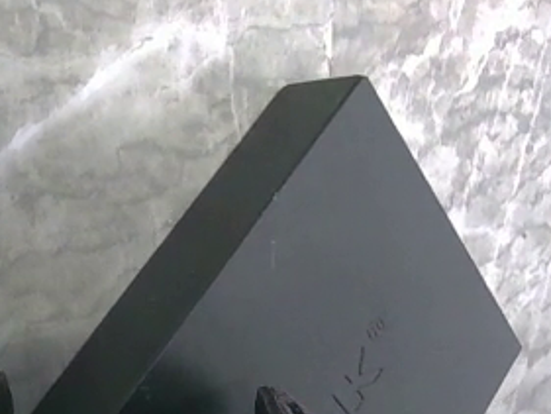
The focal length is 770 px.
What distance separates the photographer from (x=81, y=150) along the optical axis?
0.16 metres

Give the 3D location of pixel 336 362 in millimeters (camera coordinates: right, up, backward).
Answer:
(13, -34, -168)

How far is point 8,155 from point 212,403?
6.2 centimetres

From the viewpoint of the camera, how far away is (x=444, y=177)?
0.24 meters

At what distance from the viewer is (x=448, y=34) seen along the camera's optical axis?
23.6 cm

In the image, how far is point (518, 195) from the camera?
0.870ft

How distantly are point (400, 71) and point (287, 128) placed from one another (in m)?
0.06

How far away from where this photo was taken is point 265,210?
15.4cm

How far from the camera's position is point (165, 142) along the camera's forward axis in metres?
0.17

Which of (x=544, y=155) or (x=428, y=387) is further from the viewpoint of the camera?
(x=544, y=155)

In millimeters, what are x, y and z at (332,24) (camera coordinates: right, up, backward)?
(13, 45, -204)

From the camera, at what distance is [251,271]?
151mm

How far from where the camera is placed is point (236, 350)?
0.15m

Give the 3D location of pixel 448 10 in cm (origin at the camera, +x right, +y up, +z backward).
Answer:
(4.8, 5.4, -23.5)

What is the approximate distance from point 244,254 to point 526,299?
0.508 feet

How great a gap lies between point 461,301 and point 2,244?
11.4 cm

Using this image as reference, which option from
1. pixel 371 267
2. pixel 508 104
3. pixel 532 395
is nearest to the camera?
pixel 371 267

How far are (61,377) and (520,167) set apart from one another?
173mm

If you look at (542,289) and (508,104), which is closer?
(508,104)

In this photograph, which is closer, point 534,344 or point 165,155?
point 165,155

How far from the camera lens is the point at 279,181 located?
0.16 meters

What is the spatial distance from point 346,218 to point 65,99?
0.209 feet

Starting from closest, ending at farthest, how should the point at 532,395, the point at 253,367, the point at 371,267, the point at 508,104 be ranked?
the point at 253,367 < the point at 371,267 < the point at 508,104 < the point at 532,395
